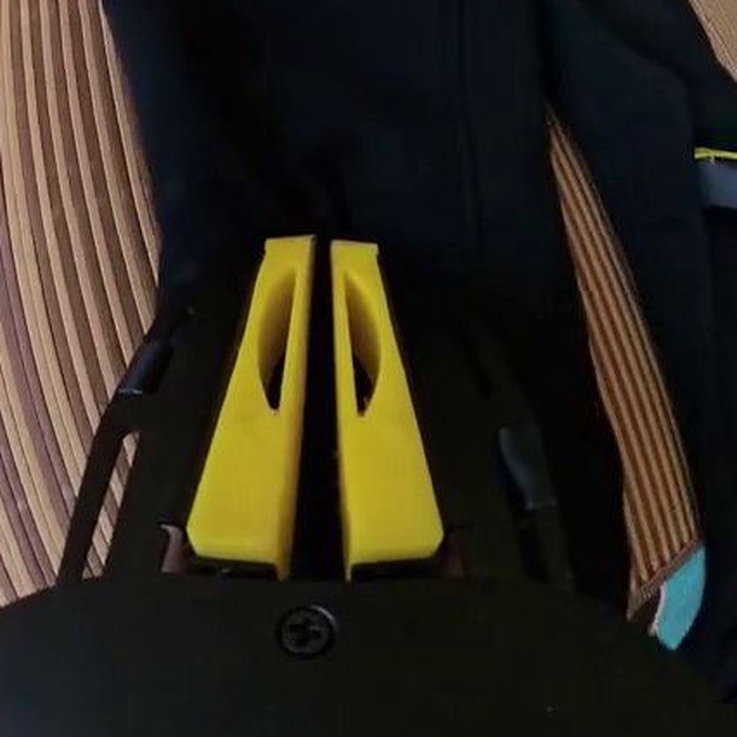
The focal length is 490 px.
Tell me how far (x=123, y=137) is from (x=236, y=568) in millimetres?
139

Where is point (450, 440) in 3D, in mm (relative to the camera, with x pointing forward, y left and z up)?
(82, -14, -12)

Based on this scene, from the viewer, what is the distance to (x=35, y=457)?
130 mm

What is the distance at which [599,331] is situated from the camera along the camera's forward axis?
196 mm

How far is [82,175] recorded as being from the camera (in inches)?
5.21

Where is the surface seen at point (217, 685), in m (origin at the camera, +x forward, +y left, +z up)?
(0.049, 0.016, -0.037)

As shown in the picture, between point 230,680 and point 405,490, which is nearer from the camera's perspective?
point 230,680

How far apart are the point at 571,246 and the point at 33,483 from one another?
21.8cm

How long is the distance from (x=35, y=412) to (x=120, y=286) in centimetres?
4.9

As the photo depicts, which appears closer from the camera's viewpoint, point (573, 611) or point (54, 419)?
point (573, 611)

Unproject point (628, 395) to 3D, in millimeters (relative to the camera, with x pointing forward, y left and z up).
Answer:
(198, -112, -16)

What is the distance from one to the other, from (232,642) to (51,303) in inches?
4.90

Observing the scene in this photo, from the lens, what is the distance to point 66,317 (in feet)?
0.435

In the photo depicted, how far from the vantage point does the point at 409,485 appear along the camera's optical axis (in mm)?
75

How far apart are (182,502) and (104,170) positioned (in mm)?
120

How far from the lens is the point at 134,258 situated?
0.454 feet

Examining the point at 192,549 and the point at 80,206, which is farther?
the point at 80,206

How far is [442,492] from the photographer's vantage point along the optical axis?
2.96 inches

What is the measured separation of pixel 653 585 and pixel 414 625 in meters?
0.197

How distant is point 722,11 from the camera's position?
0.857 feet

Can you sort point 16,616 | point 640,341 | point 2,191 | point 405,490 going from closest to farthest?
1. point 16,616
2. point 405,490
3. point 2,191
4. point 640,341

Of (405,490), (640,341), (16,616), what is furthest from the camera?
(640,341)

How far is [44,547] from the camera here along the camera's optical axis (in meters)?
0.131
